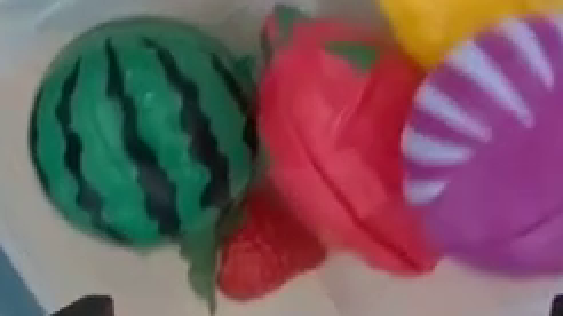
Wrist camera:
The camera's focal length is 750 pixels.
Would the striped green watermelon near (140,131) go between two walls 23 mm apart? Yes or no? No
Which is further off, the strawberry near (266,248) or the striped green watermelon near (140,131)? The strawberry
